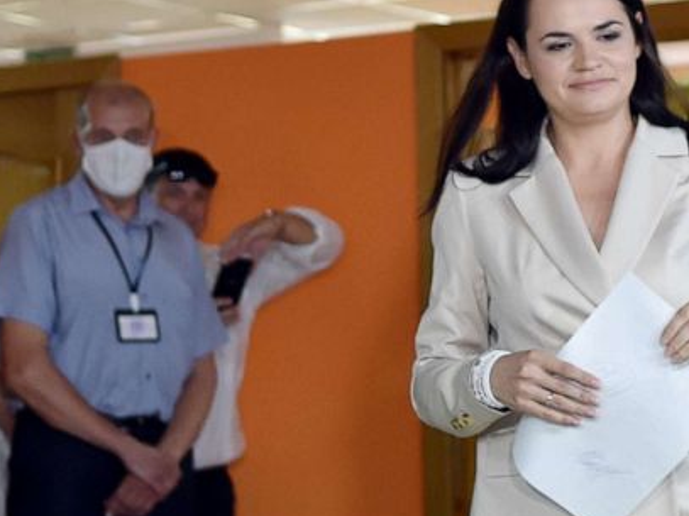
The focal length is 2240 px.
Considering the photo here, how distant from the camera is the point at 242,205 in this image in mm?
6413

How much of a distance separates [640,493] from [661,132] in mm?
440

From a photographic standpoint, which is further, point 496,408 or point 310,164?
point 310,164

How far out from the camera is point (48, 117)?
6.98 meters

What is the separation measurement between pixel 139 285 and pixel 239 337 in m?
0.69

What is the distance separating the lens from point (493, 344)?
282 centimetres

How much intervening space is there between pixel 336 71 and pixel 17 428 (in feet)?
4.63

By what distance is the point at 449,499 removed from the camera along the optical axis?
6.03m

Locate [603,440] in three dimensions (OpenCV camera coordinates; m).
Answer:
(0.30, 0.21, 2.60)

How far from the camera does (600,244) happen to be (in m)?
2.69

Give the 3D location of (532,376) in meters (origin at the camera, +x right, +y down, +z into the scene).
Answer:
(0.21, 0.14, 2.59)

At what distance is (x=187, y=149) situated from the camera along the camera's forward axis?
6.38 metres

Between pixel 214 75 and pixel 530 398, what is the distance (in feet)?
13.1

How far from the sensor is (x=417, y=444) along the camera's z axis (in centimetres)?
609

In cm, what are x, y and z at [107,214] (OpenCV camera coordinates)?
(-60, -11, 569)

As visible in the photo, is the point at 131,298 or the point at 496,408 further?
the point at 131,298

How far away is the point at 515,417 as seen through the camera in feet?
8.90

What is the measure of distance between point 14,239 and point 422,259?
1147mm

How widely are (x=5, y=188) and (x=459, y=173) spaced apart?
461 centimetres

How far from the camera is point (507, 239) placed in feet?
8.97

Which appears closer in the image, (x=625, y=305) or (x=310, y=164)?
(x=625, y=305)
